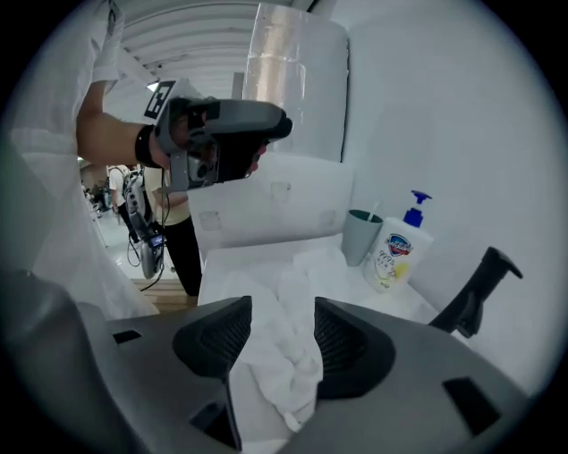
Seen from the camera, the point at (297,127) lies at a depth of 38 centimetres.
The image puts the point at (211,193) at a depth of 32 centimetres.
Along the camera's viewing axis, the point at (383,180) is 32 centimetres out.
The point at (279,298) sits 24 centimetres from the camera.
The distance between the camera and the point at (378,248) comes out to 23 centimetres.
